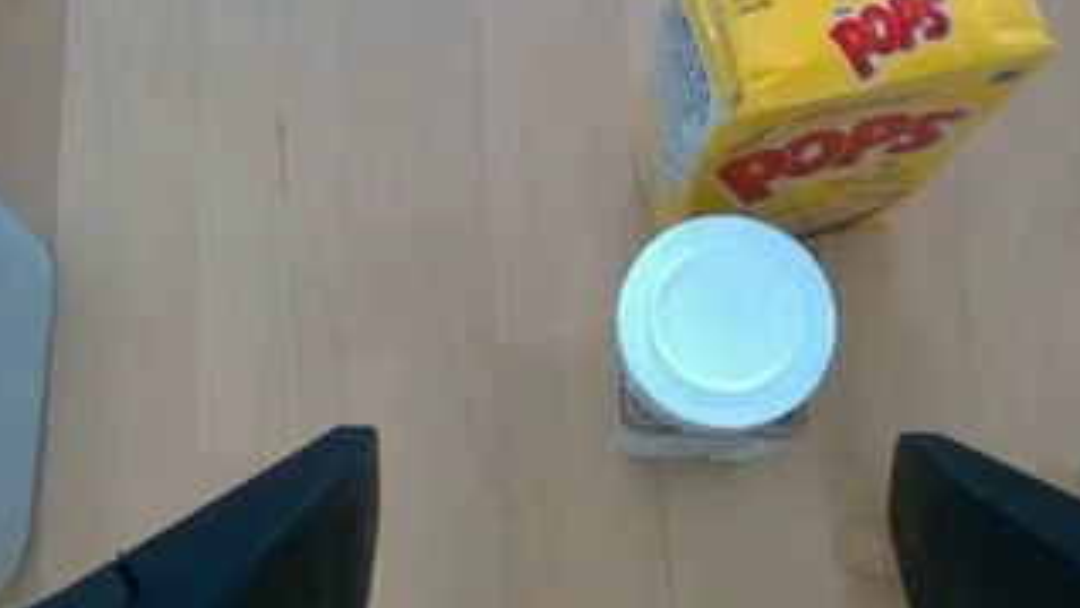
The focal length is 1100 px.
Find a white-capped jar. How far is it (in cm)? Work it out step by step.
Location: (728, 307)
Edge pixels: (619, 339), (833, 339)
Size in pixels = 833 - 619 = 214 px
Physical size ≈ 4.3 cm
Distance = focal length · physical size / size in pixels = 1100 · 4.3 / 214 = 22.1 cm
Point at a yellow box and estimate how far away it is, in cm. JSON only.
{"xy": [854, 35], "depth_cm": 21.8}
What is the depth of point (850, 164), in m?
0.271
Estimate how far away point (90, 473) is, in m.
0.334
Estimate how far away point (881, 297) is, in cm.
33.2
